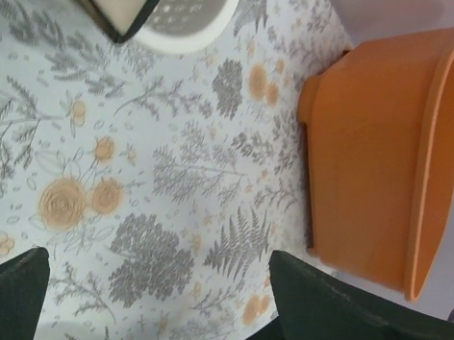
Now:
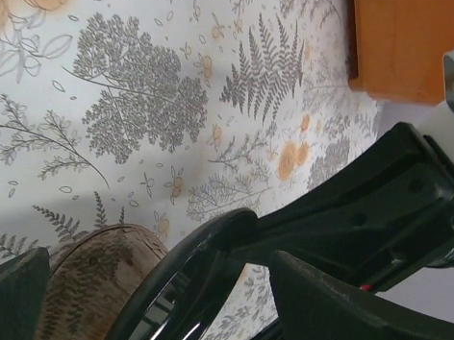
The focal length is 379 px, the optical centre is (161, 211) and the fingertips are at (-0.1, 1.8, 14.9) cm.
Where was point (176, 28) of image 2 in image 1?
[179, 219]
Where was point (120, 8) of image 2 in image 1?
[146, 209]
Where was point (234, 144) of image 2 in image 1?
[209, 296]
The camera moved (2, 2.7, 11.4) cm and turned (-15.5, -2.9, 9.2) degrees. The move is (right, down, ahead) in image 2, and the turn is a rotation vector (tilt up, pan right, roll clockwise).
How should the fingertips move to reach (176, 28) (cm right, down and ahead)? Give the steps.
In image 1: (179, 219)
Lens distortion: small
Without the rotation = (179, 219) rotated by (15.5, 2.9, -9.2) degrees = (192, 110)
Disparity in y = 110 - 28 = 82 px
Pixels from centre = 110 - 211 = -101 px
Depth = (focal length * move down - pixels from centre * move ahead) / disparity = (379 * 2.7 - (-101) * 11.4) / 82 = (1023.3 - (-1151.4)) / 82 = 2174.7 / 82 = 26.5 cm
Right of the camera ≈ 1.0 cm
Down from the camera ≈ -13.0 cm
Offset = (right, down, depth) - fingertips = (1.0, -13.0, 26.5) - (-0.1, 1.8, 14.9) = (1.1, -14.8, 11.6) cm
Would the fingertips close on that exact spot? no
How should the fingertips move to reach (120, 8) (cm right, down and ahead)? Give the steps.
In image 1: (146, 209)
Lens distortion: small
Without the rotation = (146, 209) rotated by (15.5, 2.9, -9.2) degrees = (156, 105)
Disparity in y = 105 - 8 = 97 px
Pixels from centre = 105 - 211 = -106 px
Depth = (focal length * move down - pixels from centre * move ahead) / disparity = (379 * 2.7 - (-106) * 11.4) / 97 = (1023.3 - (-1208.4)) / 97 = 2231.7 / 97 = 23.0 cm
Right of the camera ≈ -2.5 cm
Down from the camera ≈ -12.5 cm
Offset = (right, down, depth) - fingertips = (-2.5, -12.5, 23.0) - (-0.1, 1.8, 14.9) = (-2.4, -14.3, 8.1) cm
Would the fingertips close on that exact spot? no
